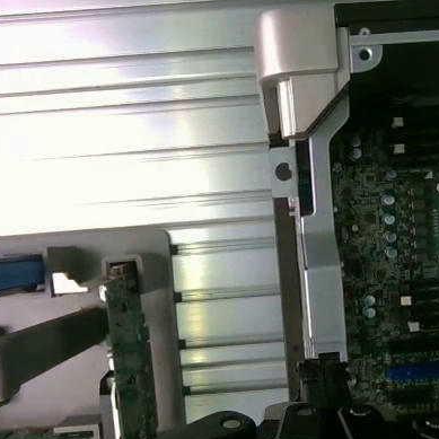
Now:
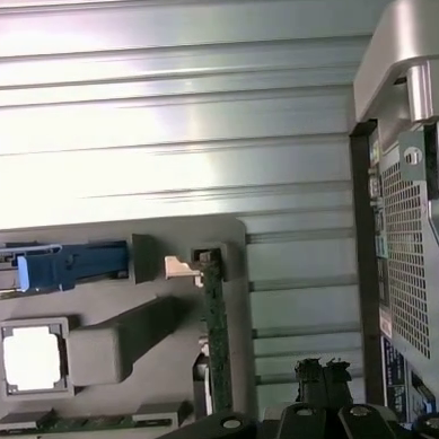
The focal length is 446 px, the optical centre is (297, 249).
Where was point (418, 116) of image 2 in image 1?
[286, 132]
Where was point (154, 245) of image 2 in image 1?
[78, 257]
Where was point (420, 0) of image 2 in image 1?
[282, 16]
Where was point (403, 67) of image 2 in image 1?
[272, 82]
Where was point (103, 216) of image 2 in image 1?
[28, 228]
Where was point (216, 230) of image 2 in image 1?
[138, 242]
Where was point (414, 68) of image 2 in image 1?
[281, 83]
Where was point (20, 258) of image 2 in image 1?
out of view
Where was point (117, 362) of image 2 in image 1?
out of view
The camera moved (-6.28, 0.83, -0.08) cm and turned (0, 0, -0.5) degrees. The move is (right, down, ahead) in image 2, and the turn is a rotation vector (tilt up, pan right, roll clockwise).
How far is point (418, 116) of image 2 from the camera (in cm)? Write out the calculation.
In image 1: (286, 132)
Lens distortion: small
Without the rotation = (286, 132) rotated by (0, 0, 0.5) degrees = (287, 132)
Disparity in x = 287 − 418 = -131 px
Pixels from centre = 287 − 297 = -10 px
Depth = (focal length × move right − pixels from centre × move ahead) / disparity = (446 × (-6.28) − (-10) × (-0.08)) / (-131) = (-2800.88 − 0.8) / (-131) = -2801.68 / (-131) = 21.4 cm
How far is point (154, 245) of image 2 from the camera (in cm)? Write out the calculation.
In image 1: (78, 257)
Lens distortion: small
Without the rotation = (78, 257) rotated by (0, 0, 0.5) degrees = (78, 255)
Disparity in x = 78 − 154 = -76 px
Pixels from centre = 78 − 297 = -219 px
Depth = (focal length × move right − pixels from centre × move ahead) / disparity = (446 × (-6.28) − (-219) × (-0.08)) / (-76) = (-2800.88 − 17.52) / (-76) = -2818.4 / (-76) = 37.1 cm
